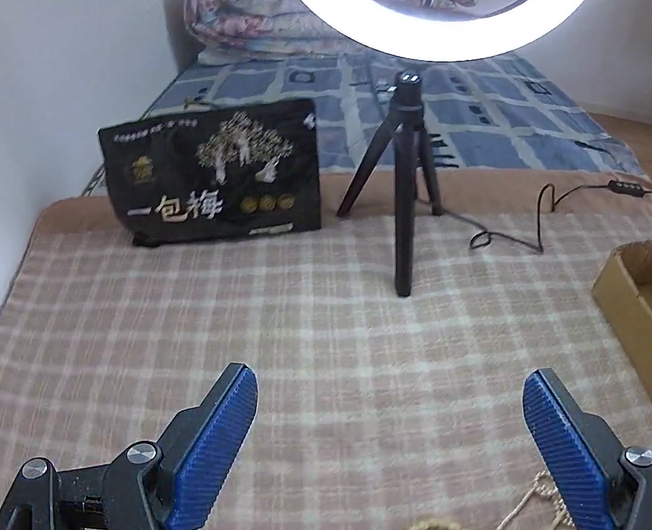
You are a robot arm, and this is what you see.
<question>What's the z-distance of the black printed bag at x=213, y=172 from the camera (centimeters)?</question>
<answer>~40.4 cm</answer>
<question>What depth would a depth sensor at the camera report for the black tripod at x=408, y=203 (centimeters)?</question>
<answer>~36.3 cm</answer>
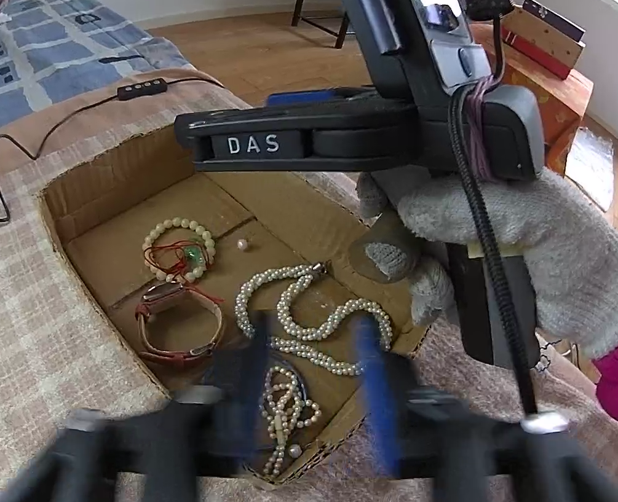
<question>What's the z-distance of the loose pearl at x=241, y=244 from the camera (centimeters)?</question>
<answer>~30.9 cm</answer>
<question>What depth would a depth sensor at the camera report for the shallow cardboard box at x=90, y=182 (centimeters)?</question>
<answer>~26.3 cm</answer>
